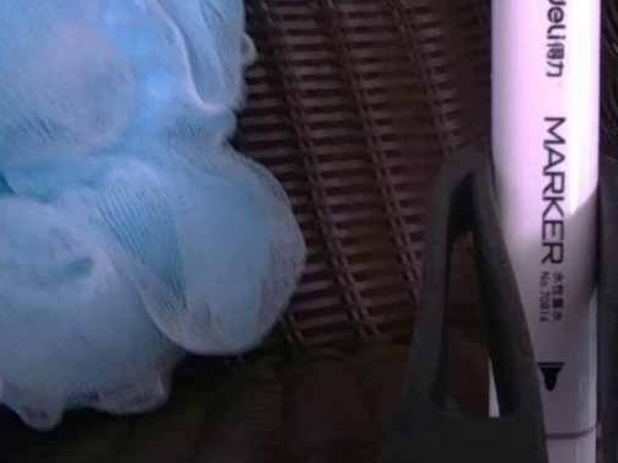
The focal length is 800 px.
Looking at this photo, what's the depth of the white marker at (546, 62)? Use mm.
Approx. 102mm

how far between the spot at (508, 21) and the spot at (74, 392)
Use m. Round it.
Approx. 0.15m

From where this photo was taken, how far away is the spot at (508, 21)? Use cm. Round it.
Approx. 10cm

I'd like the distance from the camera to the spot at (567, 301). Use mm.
Approx. 108mm

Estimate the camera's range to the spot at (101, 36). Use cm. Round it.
Approx. 18cm

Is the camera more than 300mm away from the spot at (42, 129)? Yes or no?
No

